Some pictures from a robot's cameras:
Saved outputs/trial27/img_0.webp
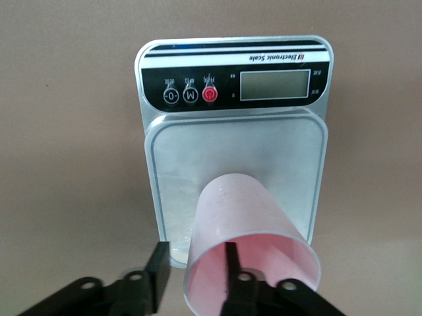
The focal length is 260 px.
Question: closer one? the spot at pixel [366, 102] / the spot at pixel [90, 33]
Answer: spot at pixel [90, 33]

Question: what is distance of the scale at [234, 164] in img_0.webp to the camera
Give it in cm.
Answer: 20.8

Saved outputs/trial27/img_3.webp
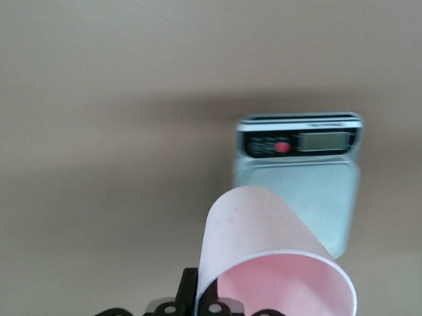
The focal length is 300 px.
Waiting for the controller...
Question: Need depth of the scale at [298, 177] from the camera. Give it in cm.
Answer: 34.6

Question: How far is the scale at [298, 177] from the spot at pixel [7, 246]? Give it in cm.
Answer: 37.1

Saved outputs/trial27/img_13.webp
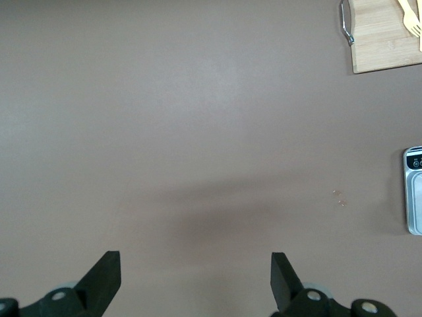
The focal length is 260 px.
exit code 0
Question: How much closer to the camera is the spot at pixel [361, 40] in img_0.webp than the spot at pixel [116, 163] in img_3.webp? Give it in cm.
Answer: 14.8

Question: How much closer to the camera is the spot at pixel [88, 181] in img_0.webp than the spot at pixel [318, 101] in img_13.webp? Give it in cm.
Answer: 32.3

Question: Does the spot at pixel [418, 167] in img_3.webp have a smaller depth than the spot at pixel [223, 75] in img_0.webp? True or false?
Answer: false

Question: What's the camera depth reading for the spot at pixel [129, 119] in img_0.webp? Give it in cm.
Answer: 21.8

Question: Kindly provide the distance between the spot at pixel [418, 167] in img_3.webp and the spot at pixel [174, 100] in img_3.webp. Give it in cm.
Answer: 33.3

